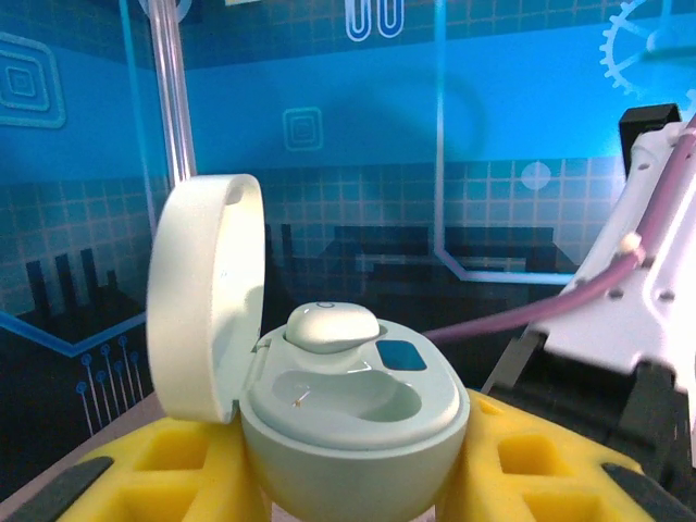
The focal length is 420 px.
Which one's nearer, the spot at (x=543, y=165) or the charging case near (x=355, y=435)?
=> the charging case near (x=355, y=435)
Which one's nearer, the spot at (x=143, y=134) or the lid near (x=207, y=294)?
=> the lid near (x=207, y=294)
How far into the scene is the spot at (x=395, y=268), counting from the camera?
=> about 77.7 centimeters
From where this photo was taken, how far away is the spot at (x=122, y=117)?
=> about 71.9 centimeters
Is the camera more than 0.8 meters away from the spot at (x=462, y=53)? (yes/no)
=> no
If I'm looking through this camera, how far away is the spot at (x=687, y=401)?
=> about 15.1 centimeters
